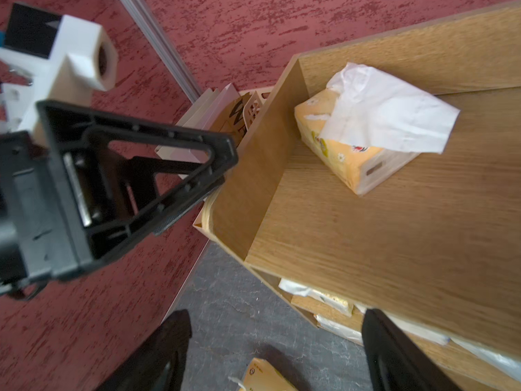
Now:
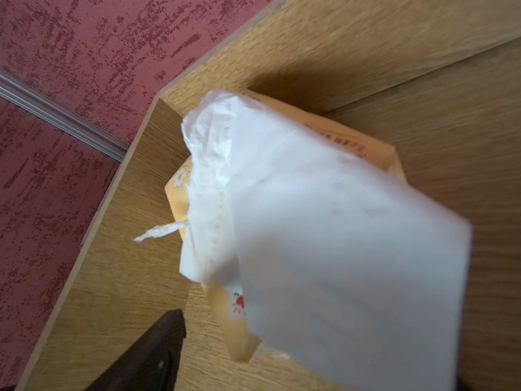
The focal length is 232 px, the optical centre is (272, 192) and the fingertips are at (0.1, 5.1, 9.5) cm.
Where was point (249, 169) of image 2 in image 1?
[379, 94]
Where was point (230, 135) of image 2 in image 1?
[365, 82]
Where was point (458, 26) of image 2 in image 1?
[476, 72]
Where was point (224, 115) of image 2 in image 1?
[363, 73]
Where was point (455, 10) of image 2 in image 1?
[477, 65]
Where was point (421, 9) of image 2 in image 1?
[462, 59]
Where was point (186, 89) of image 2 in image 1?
[319, 58]
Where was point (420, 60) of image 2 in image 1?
[454, 84]
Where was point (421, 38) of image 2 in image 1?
[458, 73]
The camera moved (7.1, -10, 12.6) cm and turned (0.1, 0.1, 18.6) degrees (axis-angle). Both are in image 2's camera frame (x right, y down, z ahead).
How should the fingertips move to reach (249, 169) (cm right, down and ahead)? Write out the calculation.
Same point in image 1: (379, 94)
Lens distortion: small, but non-square pixels can throw off triangulation
Depth: about 8.5 cm
Right of the camera = (x - centre x) * depth / focal length = (249 - 272) * 8.5 / 232 = -0.8 cm
Down from the camera = (y - centre y) * depth / focal length = (169 - 192) * 8.5 / 232 = -0.8 cm
From the fingertips = (right, down, depth) - fingertips = (-0.8, -0.8, 8.5) - (0.1, 5.1, 9.5) = (-0.9, -5.9, -1.0) cm
Would the fingertips close on that exact spot? no
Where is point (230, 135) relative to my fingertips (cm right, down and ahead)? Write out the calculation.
Same point in image 1: (365, 82)
Lens distortion: small
With the camera's turn undone = (365, 82) rotated by (-0.1, -0.1, -18.6) degrees = (325, 59)
Shift in x = 325 - 230 = 95 px
Pixels from centre = 325 - 272 = 53 px
Depth = (focal length * move right - pixels from centre * move ahead) / shift = (232 * 7.1 - 53 * 12.6) / 95 = (1647.2 - 667.8) / 95 = 979.4 / 95 = 10.3 cm
Right of the camera = (x - centre x) * depth / focal length = (230 - 272) * 10.3 / 232 = -1.9 cm
Down from the camera = (y - centre y) * depth / focal length = (135 - 192) * 10.3 / 232 = -2.5 cm
From the fingertips = (right, down, depth) - fingertips = (-1.9, -2.5, 10.3) - (0.1, 5.1, 9.5) = (-2.0, -7.6, 0.8) cm
Would the fingertips close on that exact spot? no
